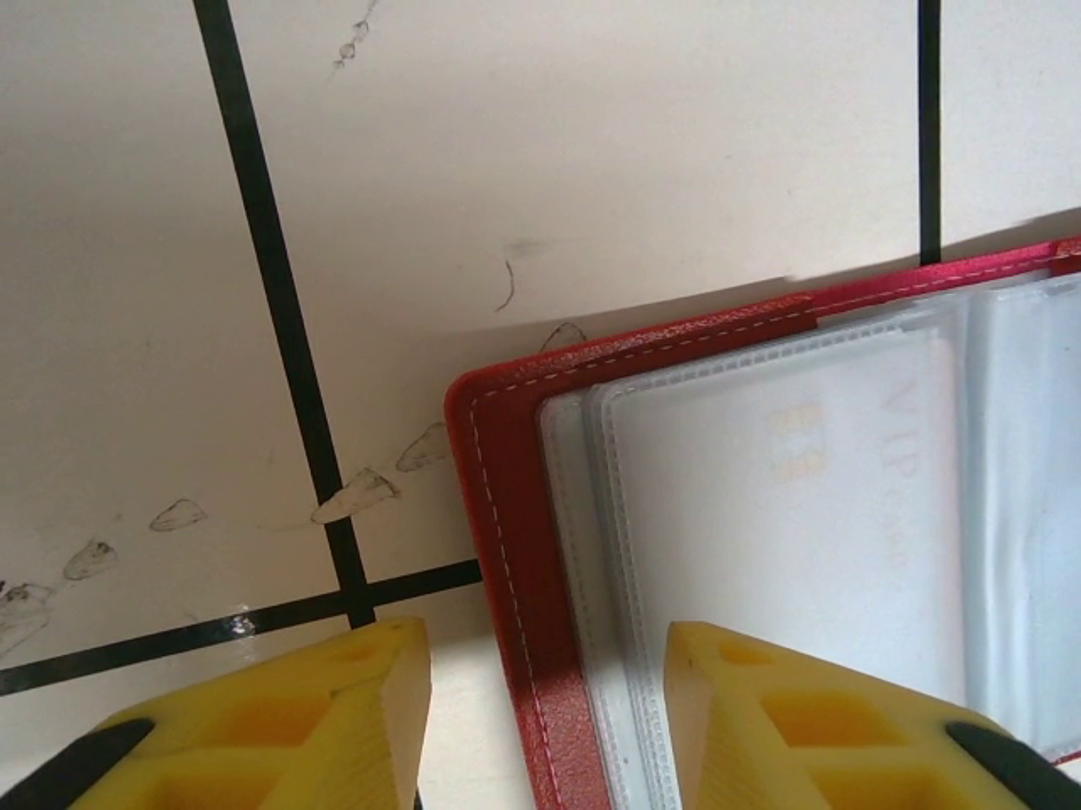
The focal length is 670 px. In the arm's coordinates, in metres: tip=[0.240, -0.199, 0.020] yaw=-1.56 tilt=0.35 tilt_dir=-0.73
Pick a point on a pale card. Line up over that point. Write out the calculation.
Pale card: pixel (777, 523)
Spot straight below the gripper: (536, 627)
Gap right in the picture ~ 0.037 m
Gap up in the picture ~ 0.015 m
Picture right, in the arm's axes = (cos(yaw), sin(yaw)) = (cos(-1.56), sin(-1.56)) = (0.011, -1.000)
Picture up, in the arm's axes = (-sin(yaw), cos(yaw)) = (1.000, 0.011)
Move = gap right * picture right + gap up * picture up = 0.037 * (0.011, -1.000) + 0.015 * (1.000, 0.011) = (0.015, -0.037) m
New position = tip + move = (0.240, -0.199) + (0.015, -0.037) = (0.255, -0.236) m
Length of the move = sqrt(0.015**2 + (-0.037)**2) = 0.040 m
Lined up before the move (within 0.02 m)? 0.040 >= 0.02, so no
